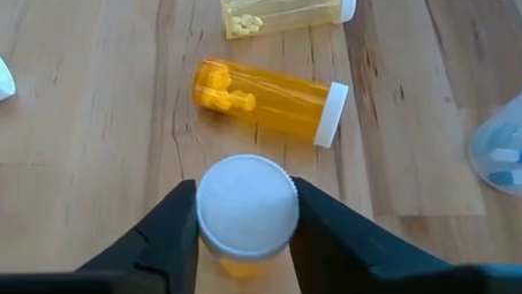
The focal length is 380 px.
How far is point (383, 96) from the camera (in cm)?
17.0
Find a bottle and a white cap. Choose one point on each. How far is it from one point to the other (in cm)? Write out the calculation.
Bottle: pixel (277, 100), depth ≈ 15.8 cm
White cap: pixel (246, 193), depth ≈ 9.3 cm
Gap in the image plane ≈ 3.4 cm
Depth gap = 15.8 - 9.3 = 6.5 cm
Straight-line distance = √(gap in the image plane² + depth gap²) = √(3.4² + 6.5²) = 7.3 cm
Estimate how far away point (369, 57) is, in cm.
18.0
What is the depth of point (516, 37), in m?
0.178
